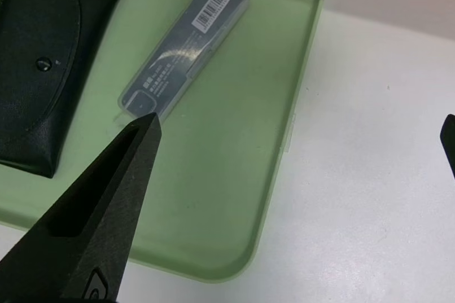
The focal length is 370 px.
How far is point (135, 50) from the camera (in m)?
0.289
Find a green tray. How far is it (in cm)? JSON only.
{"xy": [219, 163], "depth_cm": 28.8}
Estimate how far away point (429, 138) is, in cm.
28.4
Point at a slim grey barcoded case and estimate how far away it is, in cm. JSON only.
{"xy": [186, 44], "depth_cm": 27.3}
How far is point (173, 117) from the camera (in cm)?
28.9
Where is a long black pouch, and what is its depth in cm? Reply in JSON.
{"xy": [27, 56], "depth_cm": 25.7}
